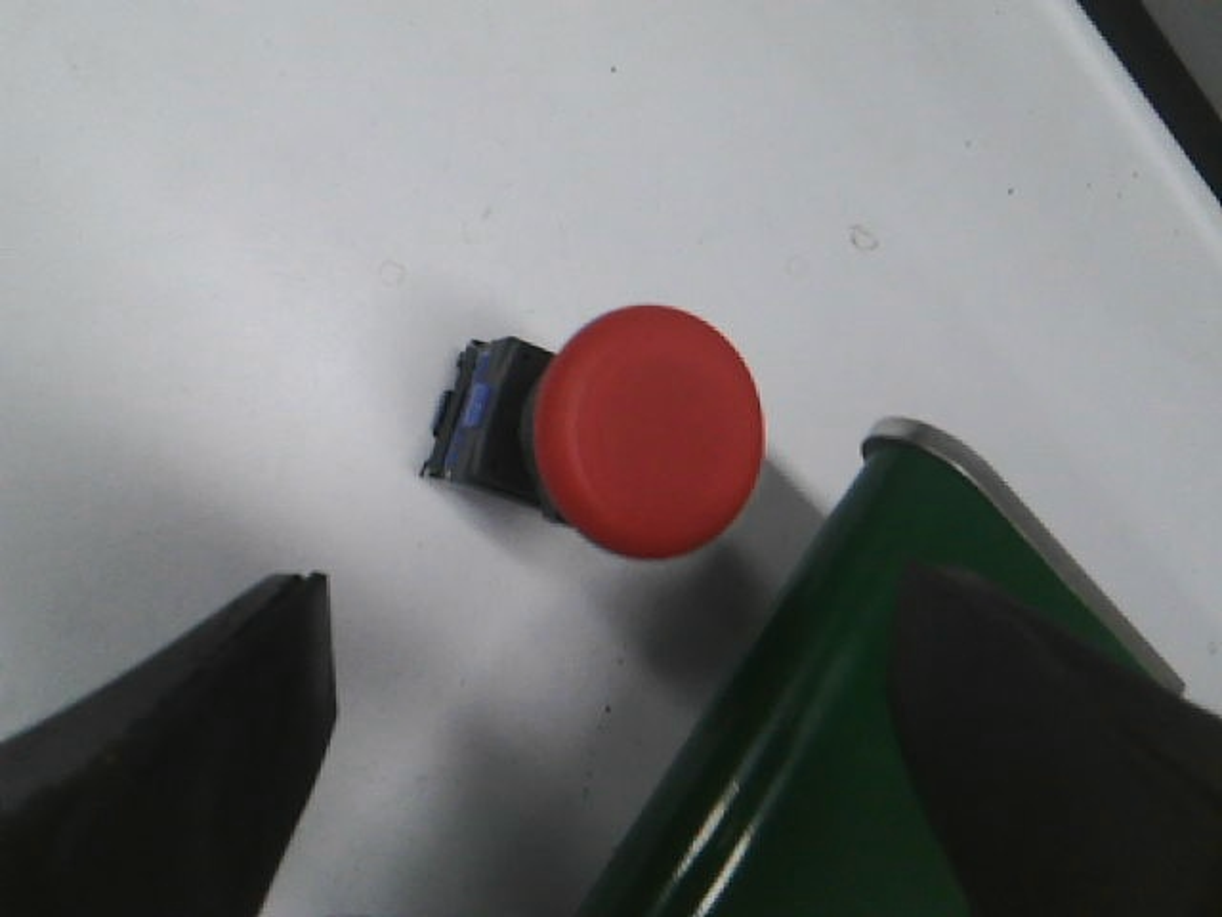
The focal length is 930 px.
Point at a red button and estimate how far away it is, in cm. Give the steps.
Location: (646, 409)
Endpoints: (648, 306), (648, 556)
Apparent size = 556 - 306 = 250 px
True size ~ 3.9 cm
Distance = focal length * true size / apparent size = 930 * 3.9 / 250 = 14.5 cm
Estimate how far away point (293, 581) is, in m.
0.105
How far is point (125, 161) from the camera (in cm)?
18.4
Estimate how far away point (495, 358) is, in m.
0.182
